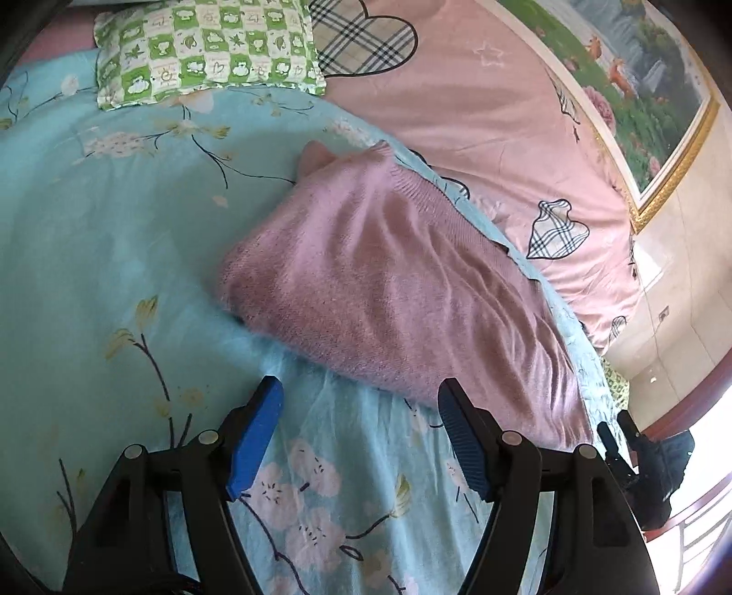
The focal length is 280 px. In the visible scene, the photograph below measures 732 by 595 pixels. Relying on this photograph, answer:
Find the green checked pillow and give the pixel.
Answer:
[205,50]

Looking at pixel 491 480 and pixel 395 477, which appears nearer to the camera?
pixel 491 480

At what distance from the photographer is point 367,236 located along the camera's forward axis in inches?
9.08

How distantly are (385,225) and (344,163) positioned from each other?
0.080 metres

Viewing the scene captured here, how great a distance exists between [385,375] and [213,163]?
22.5cm

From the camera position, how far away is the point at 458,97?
390mm

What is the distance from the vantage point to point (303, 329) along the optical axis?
0.477 ft

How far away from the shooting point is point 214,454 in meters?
0.066

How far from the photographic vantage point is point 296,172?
10.25 inches

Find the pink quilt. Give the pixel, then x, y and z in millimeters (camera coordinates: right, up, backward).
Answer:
(480, 114), at (231, 372, -416)

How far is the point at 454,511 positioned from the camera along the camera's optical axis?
145 mm

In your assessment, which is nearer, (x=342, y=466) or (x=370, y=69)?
(x=342, y=466)

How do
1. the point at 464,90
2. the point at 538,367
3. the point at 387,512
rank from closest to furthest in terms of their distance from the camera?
the point at 387,512 < the point at 538,367 < the point at 464,90

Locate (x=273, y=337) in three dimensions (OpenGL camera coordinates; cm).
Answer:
(-4.6, -1.6, -14.3)

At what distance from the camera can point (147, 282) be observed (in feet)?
0.378

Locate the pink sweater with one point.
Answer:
[393, 293]

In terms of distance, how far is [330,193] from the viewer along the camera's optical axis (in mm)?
221

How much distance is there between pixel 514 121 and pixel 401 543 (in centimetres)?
65.7

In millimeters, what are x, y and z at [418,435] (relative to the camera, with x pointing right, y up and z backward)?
(38, -83, -169)

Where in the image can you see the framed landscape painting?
[641,92]

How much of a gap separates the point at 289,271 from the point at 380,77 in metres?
0.496
